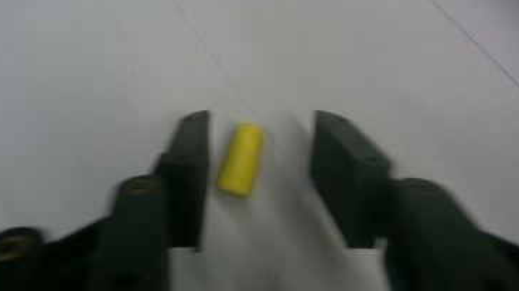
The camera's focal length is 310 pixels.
Input: Can I get the width of the yellow cap?
Output: 1.1 cm.
Input: Measure the yellow cap for me, longest side.
Output: 2.5 cm.
Input: What's the distance to the yellow cap from the camera position?
Output: 10.0 cm.
